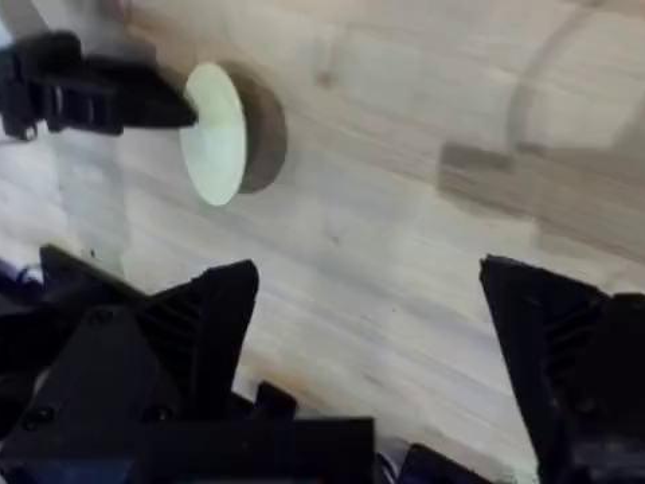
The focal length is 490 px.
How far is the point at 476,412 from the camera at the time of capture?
408mm

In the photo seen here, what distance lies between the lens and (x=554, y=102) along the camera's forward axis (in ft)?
0.965

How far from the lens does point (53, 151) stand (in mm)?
567

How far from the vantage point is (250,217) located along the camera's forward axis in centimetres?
45.7

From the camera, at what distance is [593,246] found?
0.312m

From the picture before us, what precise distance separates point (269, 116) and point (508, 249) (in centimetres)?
21.6

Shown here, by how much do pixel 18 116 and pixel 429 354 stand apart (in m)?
0.366

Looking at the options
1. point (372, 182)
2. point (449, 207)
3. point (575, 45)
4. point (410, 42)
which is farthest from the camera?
point (372, 182)

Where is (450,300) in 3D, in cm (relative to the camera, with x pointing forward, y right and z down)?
(38.1, 10.1, 4.6)

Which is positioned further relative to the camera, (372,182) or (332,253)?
(332,253)

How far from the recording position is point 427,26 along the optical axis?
0.317 m

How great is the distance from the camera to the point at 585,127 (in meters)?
0.290

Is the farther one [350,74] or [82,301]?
[82,301]

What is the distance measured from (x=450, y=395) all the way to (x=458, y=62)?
27.1 centimetres

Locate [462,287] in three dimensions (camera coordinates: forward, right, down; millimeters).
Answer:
(371, 108, 35)

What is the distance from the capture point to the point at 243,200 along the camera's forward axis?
45.3cm

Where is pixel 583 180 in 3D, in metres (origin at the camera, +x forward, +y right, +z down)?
(0.301, 0.167, -0.039)

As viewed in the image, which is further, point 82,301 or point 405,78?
point 82,301

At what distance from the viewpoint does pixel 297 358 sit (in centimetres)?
49.4

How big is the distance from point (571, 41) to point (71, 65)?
0.368 metres

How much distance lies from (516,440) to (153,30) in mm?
465

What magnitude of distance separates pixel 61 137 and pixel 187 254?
19.2 cm

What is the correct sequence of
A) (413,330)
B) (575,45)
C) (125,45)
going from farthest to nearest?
(125,45)
(413,330)
(575,45)
